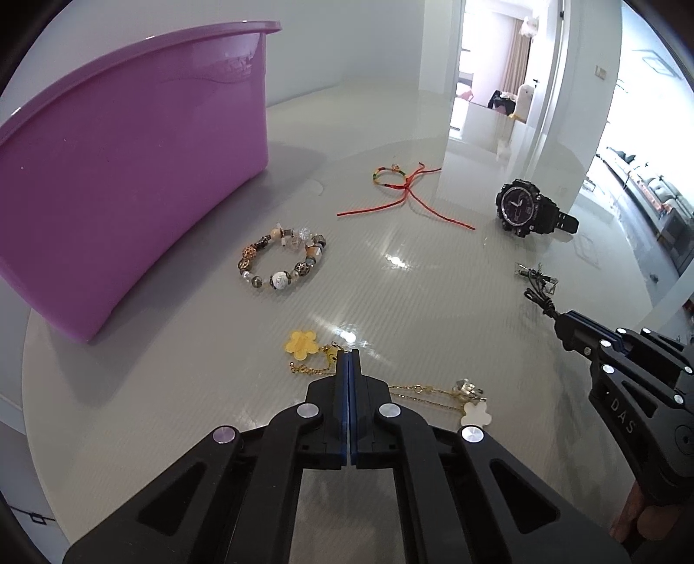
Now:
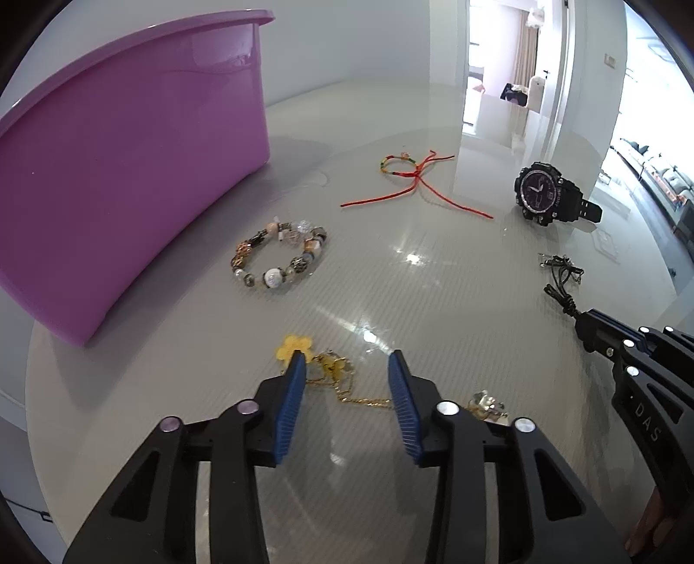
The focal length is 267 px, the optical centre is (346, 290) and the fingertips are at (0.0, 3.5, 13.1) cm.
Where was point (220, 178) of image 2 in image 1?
[222, 184]
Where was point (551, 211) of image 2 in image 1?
[528, 224]
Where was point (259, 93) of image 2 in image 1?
[261, 101]
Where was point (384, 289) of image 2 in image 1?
[378, 291]
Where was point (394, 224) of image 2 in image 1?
[385, 233]
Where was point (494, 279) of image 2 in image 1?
[475, 284]
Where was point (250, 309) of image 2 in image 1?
[255, 309]
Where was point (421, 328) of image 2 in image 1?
[410, 325]
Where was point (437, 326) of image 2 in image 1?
[424, 324]
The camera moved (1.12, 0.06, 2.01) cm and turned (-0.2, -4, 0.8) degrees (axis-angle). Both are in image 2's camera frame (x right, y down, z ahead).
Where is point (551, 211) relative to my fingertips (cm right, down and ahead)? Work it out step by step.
Same point in image 1: (528, 224)
Lens distortion: too large to triangulate
Estimated depth ~ 15.8 cm
Right of the camera ~ 16.2 cm
Down from the camera ~ -6.3 cm
Offset = (right, down, depth) - fingertips = (16.2, -6.3, 15.8) - (0.0, 3.5, 13.1) = (16.2, -9.8, 2.7) cm
Would closing now pinch that exact spot? no
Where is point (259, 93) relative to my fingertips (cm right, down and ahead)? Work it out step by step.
Same point in image 1: (261, 101)
Lens distortion: too large to triangulate
Estimated depth ~ 20.2 cm
Right of the camera ~ -8.8 cm
Down from the camera ~ -19.8 cm
Offset = (right, down, depth) - fingertips = (-8.8, -19.8, 20.2) - (0.0, 3.5, 13.1) = (-8.8, -23.3, 7.1) cm
Would closing now pinch that exact spot? no
